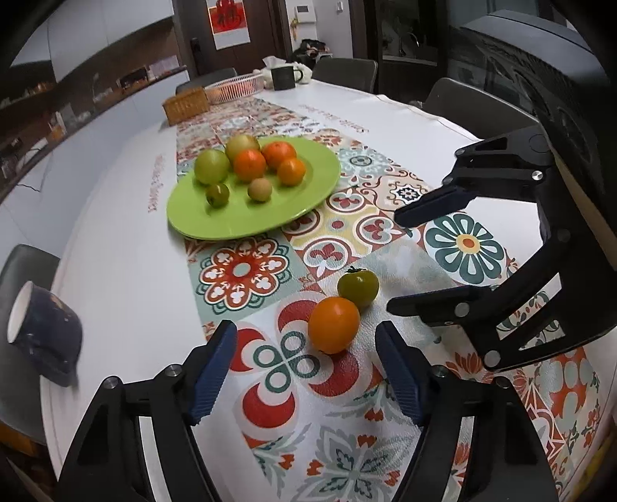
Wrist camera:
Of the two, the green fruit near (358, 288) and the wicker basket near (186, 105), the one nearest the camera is the green fruit.
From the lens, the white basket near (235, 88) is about 653 mm away.
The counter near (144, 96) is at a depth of 1089 mm.
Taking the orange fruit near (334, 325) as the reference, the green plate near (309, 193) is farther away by 99 mm.
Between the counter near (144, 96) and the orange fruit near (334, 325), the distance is 1948 mm.
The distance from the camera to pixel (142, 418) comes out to 122 mm.
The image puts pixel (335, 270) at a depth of 190 mm.
